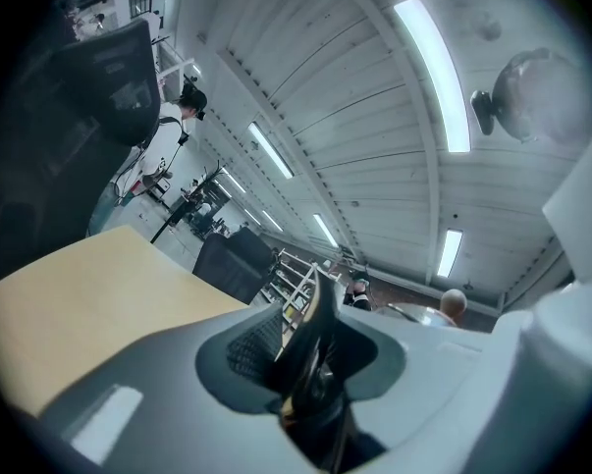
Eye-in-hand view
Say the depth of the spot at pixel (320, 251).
~367 centimetres
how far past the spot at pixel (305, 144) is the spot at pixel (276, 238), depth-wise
~247 centimetres
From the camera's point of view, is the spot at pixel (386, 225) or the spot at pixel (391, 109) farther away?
The spot at pixel (386, 225)
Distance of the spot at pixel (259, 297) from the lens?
~359 centimetres
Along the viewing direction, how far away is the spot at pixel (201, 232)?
~388 centimetres
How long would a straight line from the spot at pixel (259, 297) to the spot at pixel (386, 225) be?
~328 centimetres
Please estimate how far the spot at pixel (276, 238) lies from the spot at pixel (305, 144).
~285 centimetres
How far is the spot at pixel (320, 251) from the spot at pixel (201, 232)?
~339 centimetres
